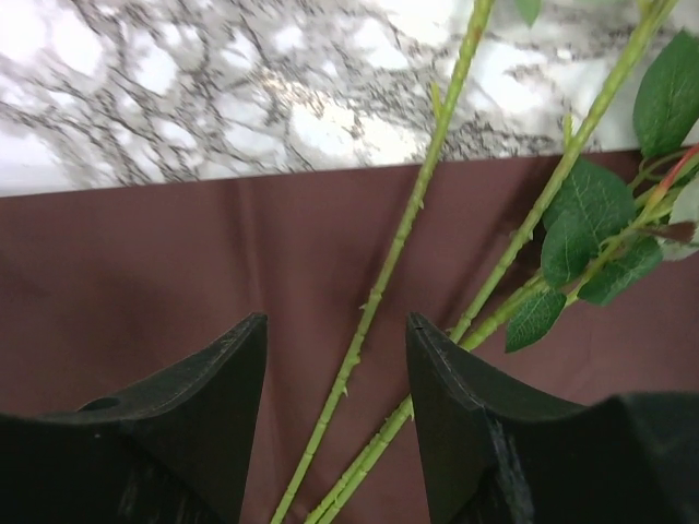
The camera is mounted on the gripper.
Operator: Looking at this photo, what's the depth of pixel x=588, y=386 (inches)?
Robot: 8.0 in
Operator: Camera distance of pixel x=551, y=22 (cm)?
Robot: 17.5 cm
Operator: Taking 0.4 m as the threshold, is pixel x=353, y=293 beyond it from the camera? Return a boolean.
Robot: false
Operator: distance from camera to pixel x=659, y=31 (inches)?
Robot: 6.6 in
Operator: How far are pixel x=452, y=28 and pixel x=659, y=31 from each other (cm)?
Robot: 8.1 cm
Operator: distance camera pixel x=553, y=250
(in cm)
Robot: 16.5 cm
